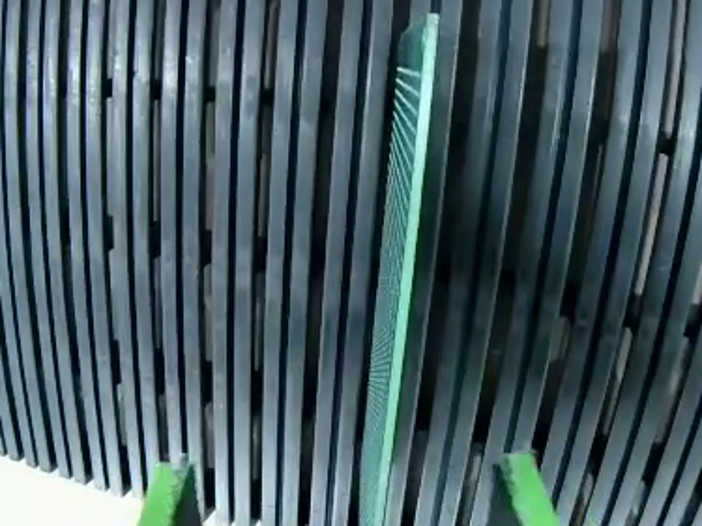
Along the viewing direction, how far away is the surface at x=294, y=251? Close to 16.9 cm.
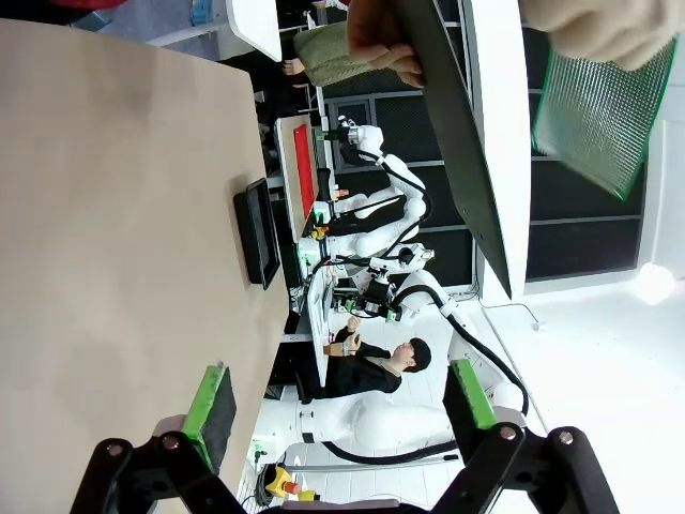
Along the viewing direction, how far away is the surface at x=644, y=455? Close to 236.9 cm.
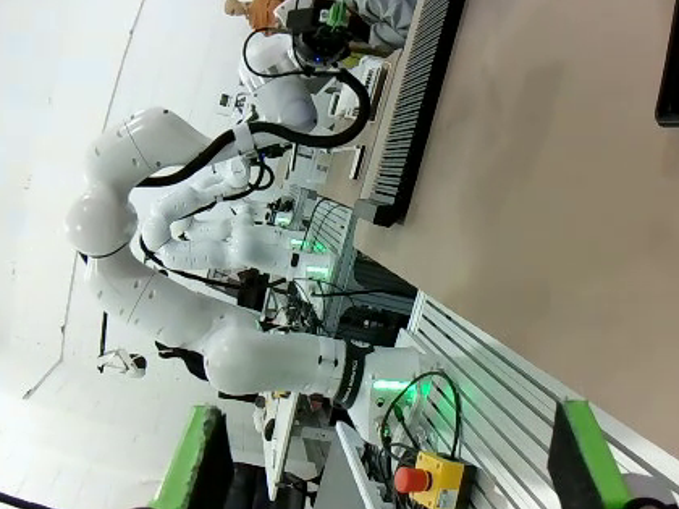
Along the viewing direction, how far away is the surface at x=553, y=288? Close to 45.6 cm.
